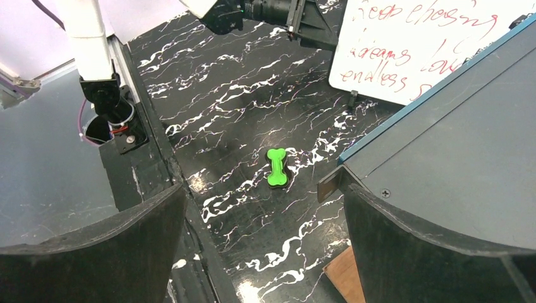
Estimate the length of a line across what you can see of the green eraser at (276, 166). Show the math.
Actual size ≈ 7.3 cm
Edge pixels: (276, 149), (278, 187)
Size in the image = √((278 - 276)² + (187 - 149)²) = 38 px
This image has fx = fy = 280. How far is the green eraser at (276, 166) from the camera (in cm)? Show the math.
Distance = focal length · actual size / size in the image = 280 · 7.3 / 38 = 53.8 cm
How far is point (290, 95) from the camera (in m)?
0.596
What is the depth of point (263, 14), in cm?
52.0
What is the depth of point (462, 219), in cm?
14.3
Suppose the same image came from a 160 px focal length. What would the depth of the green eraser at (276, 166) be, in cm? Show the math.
Distance = focal length · actual size / size in the image = 160 · 7.3 / 38 = 30.7 cm
